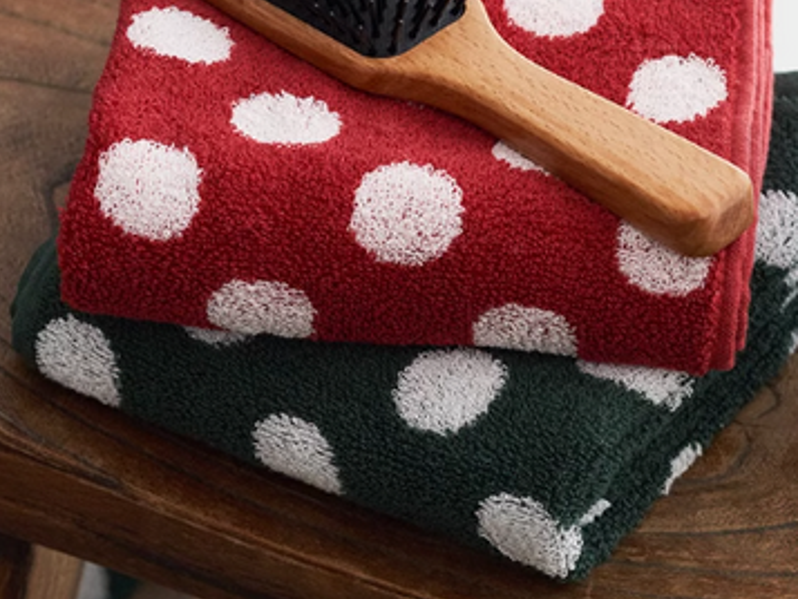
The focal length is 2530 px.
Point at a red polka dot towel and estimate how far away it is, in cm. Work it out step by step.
Location: (421, 182)
Edge pixels: (65, 222), (763, 34)
Size in pixels = √((763 − 65)² + (222 − 34)²) = 723 px
Real size ≈ 27.3 cm
Distance = focal length × real size ÷ size in pixels = 2530 × 27.3 ÷ 723 = 95.5 cm
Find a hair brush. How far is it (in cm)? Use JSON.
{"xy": [432, 43], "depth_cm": 97.8}
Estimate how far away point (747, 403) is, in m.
1.006
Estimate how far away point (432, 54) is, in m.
0.974
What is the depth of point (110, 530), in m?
0.989
